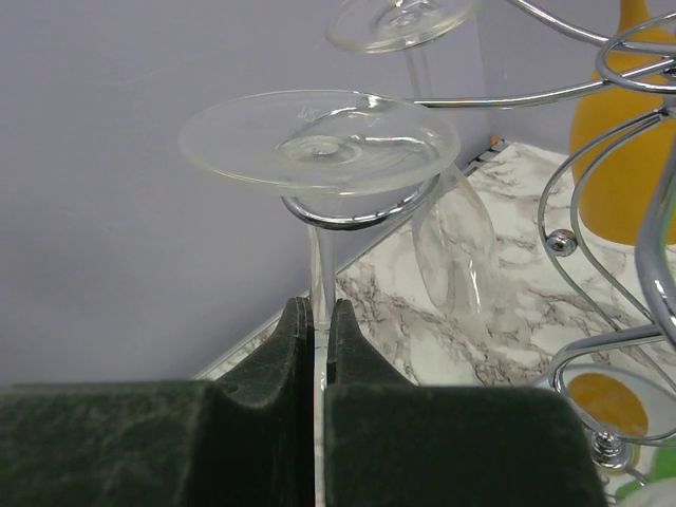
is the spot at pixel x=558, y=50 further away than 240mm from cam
yes
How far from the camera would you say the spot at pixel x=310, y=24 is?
roughly 457mm
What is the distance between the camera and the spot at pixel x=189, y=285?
roughly 508mm
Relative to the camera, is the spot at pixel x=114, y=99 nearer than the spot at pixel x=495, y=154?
yes
